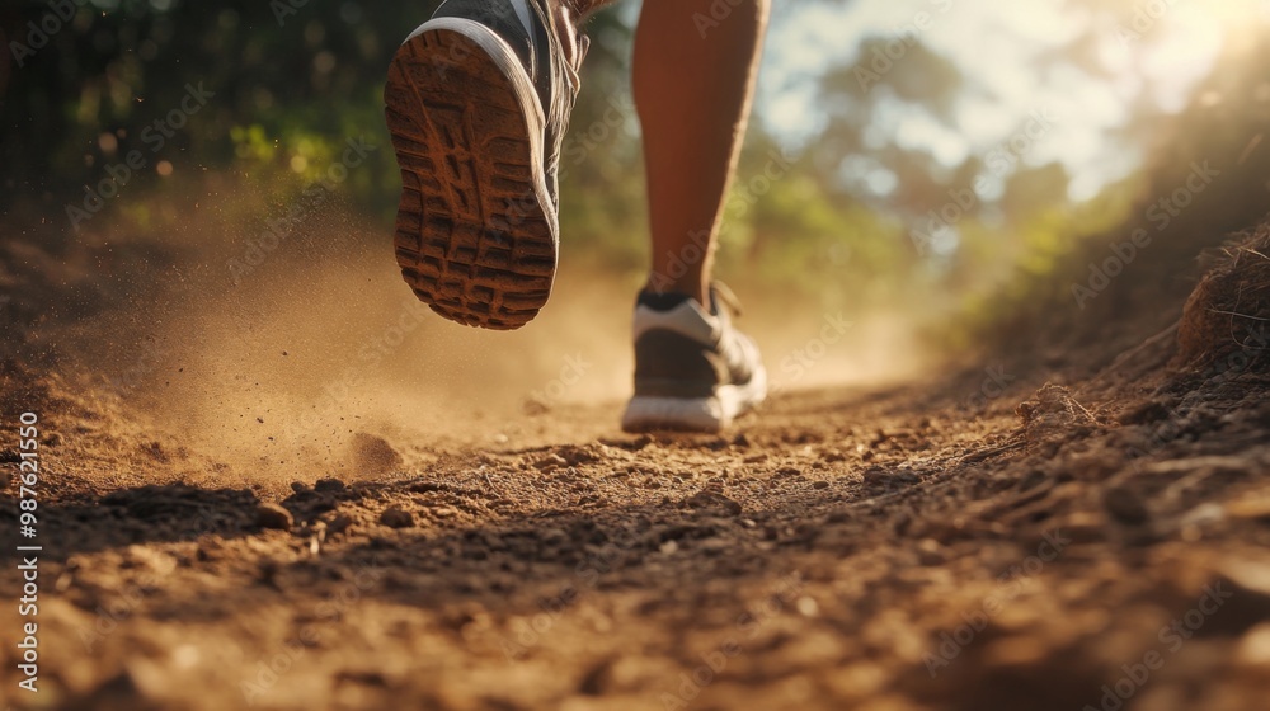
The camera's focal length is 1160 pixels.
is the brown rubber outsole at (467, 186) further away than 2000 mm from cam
No
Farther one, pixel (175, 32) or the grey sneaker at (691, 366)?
pixel (175, 32)
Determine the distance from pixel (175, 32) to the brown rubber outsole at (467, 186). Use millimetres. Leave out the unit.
762
